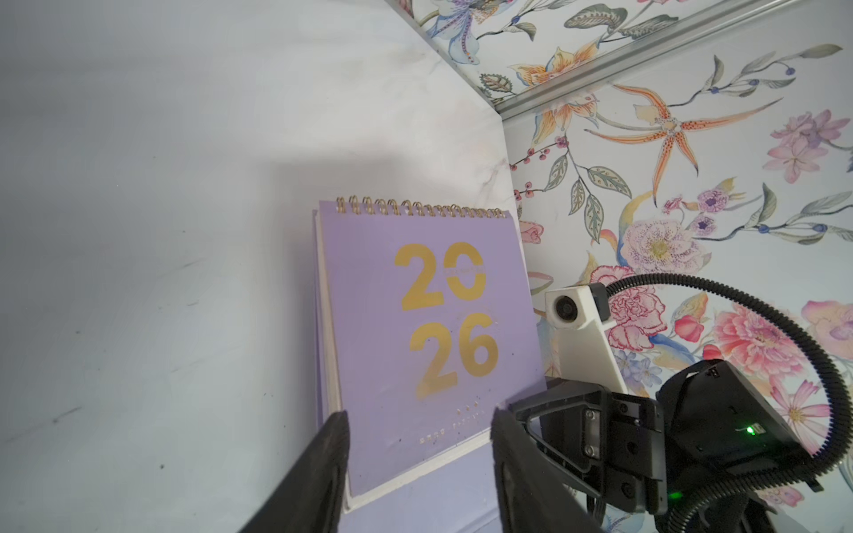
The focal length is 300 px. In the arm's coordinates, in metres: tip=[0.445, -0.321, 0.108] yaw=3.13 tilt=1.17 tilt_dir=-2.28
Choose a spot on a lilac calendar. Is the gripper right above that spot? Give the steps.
Lilac calendar: at (431, 326)
Spot straight below the gripper: (258, 406)
Offset right in the picture ≈ 0.055 m
Offset up in the picture ≈ 0.037 m
Picture right, in the arm's axes = (cos(yaw), sin(yaw)) = (cos(3.13), sin(3.13)) = (-1.000, 0.012)
Picture up, in the arm's axes = (-sin(yaw), cos(yaw)) = (-0.012, -1.000)
Move = offset right * picture right + offset up * picture up = 0.055 * (-1.000, 0.012) + 0.037 * (-0.012, -1.000) = (-0.055, -0.036) m
New position = tip + move = (0.445, -0.321) + (-0.055, -0.036) = (0.390, -0.357) m
Distance to move = sqrt((-0.055)^2 + (-0.036)^2) = 0.066 m
Lined up (within 0.02 m)? 0.066 >= 0.02, so no
